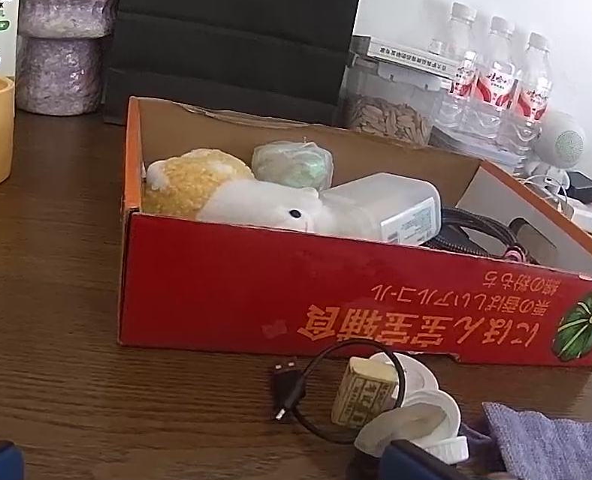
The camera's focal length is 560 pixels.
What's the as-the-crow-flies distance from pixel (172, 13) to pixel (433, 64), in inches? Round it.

Around 11 in.

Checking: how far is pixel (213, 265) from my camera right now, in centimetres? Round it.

Approximately 24 cm.

